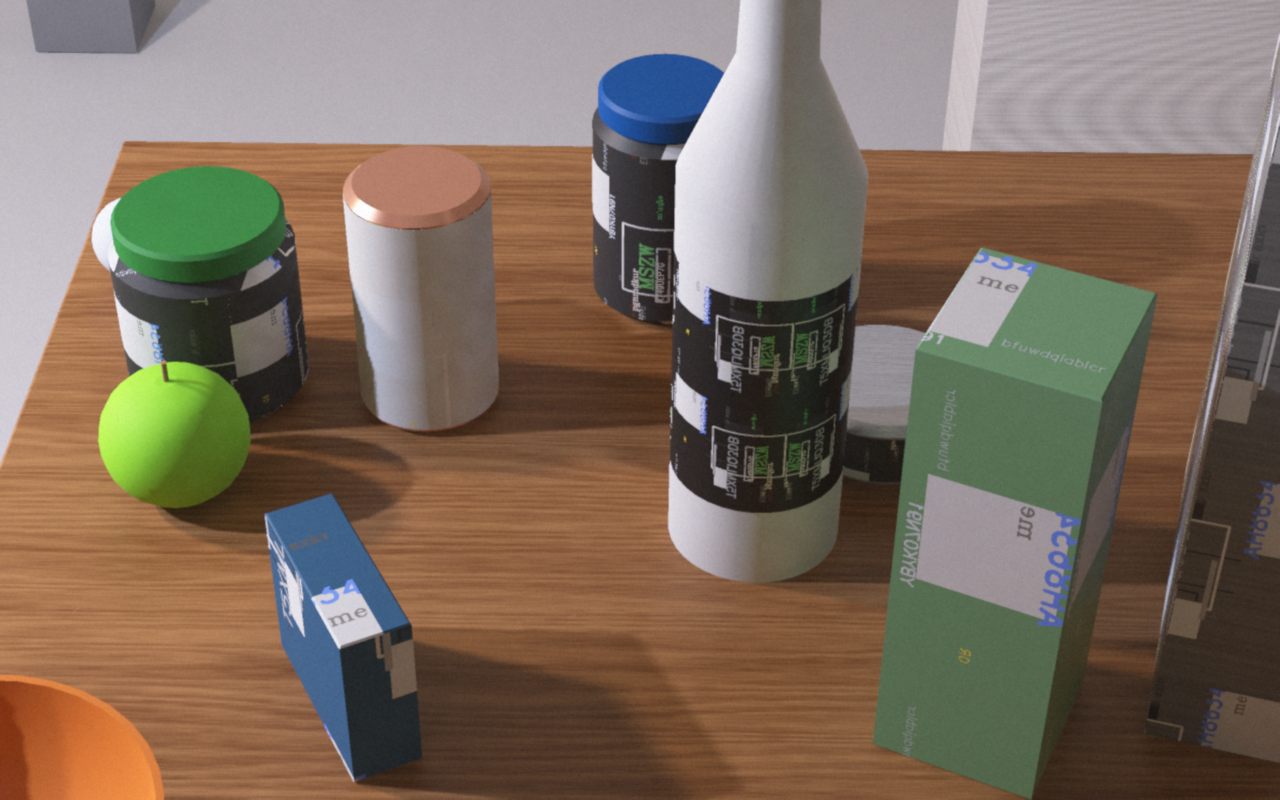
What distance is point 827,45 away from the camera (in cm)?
292.9

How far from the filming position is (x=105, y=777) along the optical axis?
800 millimetres

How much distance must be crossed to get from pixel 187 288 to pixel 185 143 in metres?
0.28

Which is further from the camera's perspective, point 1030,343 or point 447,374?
point 447,374

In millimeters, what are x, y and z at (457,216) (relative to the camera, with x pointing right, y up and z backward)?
(-80, 81, -941)

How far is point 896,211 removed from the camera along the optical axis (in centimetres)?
116.5

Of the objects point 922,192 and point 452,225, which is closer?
point 452,225

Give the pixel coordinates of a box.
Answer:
[345, 636]

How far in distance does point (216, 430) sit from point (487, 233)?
14.9 cm

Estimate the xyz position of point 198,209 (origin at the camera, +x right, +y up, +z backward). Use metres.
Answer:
(-0.202, 0.087, -0.980)

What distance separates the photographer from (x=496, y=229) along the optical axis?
3.766 ft

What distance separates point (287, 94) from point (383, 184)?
1.92 metres

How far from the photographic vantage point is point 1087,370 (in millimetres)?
726

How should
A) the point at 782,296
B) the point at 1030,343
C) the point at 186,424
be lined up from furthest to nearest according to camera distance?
the point at 186,424 → the point at 782,296 → the point at 1030,343

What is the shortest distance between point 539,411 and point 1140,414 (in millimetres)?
288

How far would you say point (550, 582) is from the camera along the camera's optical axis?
36.63 inches

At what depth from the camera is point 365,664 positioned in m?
0.80

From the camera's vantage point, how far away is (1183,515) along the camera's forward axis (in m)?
0.90
